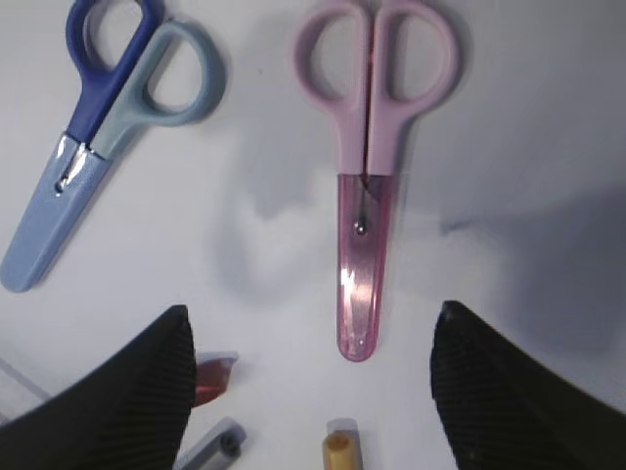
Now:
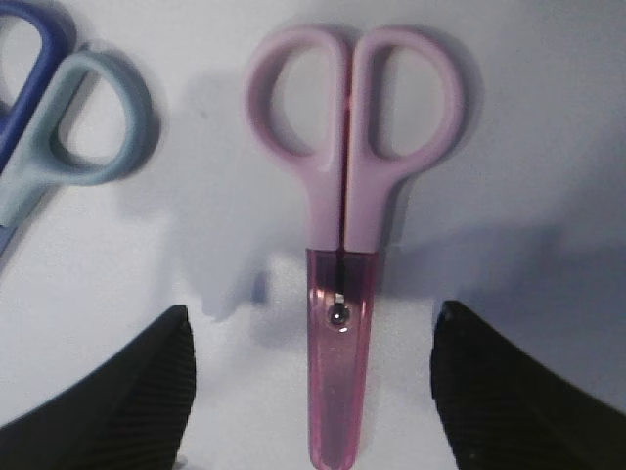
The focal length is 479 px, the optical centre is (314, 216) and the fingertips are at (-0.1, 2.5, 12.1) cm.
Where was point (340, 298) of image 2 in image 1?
[363, 213]
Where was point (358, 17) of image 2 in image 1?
out of view
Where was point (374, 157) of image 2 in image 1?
[390, 100]
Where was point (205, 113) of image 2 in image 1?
[261, 69]
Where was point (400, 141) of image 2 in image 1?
[410, 88]
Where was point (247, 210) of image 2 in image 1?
[292, 144]
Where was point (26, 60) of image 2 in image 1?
[127, 30]
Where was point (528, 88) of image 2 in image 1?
[509, 46]
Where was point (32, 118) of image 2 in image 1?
[131, 75]
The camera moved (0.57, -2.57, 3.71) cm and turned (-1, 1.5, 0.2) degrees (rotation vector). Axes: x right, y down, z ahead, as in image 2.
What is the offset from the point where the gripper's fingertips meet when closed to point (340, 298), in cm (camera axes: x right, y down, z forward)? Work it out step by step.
In image 1: (363, 213)
Lens distortion: small
With the camera's turn undone = (363, 213) rotated by (1, -1.5, -0.2) degrees = (350, 205)
Shift in y = 205 - 298 = -93 px
Pixels from centre = 205 - 216 = -11 px
Depth = (focal length * move down - pixels from centre * move ahead) / shift = (479 * (-2.57) - (-11) * 3.71) / (-93) = (-1231.03 - (-40.81)) / (-93) = -1190.22 / (-93) = 12.8 cm
Right of the camera = (x - centre x) * depth / focal length = (340 - 314) * 12.8 / 479 = 0.7 cm
Down from the camera = (y - centre y) * depth / focal length = (298 - 216) * 12.8 / 479 = 2.2 cm
Offset = (right, down, depth) - fingertips = (0.7, 2.2, 12.8) - (-0.1, 2.5, 12.1) = (0.8, -0.3, 0.7) cm
Would closing now pinch that exact spot? maybe
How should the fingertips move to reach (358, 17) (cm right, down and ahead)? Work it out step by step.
In image 1: out of view, so can't triangulate
Depth by eye ~ 11.3 cm
Right of the camera = (x - centre x) * depth / focal length = (358 - 314) * 11.3 / 479 = 1.0 cm
Down from the camera = (y - centre y) * depth / focal length = (17 - 216) * 11.3 / 479 = -4.7 cm
Offset = (right, down, depth) - fingertips = (1.0, -4.7, 11.3) - (-0.1, 2.5, 12.1) = (1.1, -7.2, -0.8) cm
Would closing now pinch that exact spot? no
